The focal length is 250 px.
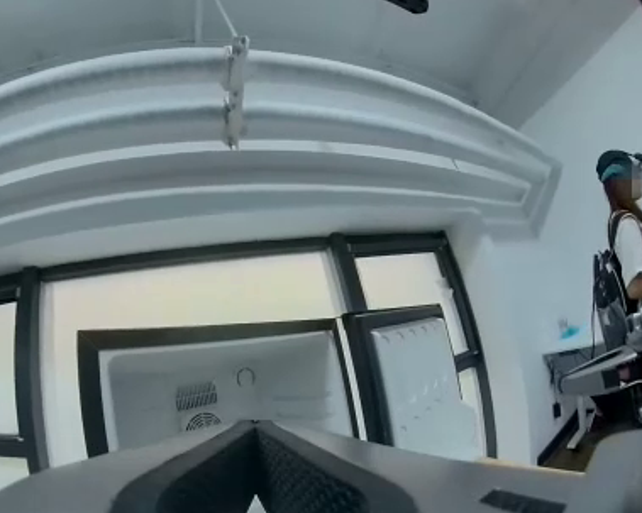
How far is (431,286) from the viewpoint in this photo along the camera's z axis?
1.699 m

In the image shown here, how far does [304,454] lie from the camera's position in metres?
0.071

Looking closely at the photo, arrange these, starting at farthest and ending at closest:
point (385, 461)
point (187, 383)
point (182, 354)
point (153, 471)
point (187, 383)
point (182, 354)
point (385, 461)
point (153, 471)

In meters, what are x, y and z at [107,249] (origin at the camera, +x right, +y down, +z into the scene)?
(-0.955, -0.064, 0.908)

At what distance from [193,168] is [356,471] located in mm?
1176

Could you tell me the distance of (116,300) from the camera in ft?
3.067

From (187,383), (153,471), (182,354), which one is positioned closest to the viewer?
(153,471)

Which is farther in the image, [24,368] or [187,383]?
[24,368]

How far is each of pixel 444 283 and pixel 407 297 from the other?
1.255 feet

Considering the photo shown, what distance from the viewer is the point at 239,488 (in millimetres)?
74

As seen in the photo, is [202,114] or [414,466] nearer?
[414,466]

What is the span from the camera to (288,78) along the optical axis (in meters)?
0.774

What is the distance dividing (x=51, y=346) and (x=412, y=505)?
145.1cm

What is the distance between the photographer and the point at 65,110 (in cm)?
51.8

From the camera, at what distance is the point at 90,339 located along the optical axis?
0.562 feet

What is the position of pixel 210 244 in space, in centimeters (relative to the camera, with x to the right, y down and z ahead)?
(-53.5, -7.0, 118.6)

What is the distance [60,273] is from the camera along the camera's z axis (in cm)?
83.4

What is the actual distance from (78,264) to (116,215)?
1.340ft

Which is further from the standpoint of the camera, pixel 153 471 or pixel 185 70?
pixel 185 70

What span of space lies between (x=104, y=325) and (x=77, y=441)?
571mm

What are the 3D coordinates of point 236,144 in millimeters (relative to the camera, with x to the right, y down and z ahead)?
(-304, -440, 925)

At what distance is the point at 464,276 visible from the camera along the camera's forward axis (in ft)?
5.740

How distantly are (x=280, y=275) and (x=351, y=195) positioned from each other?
1.773 ft
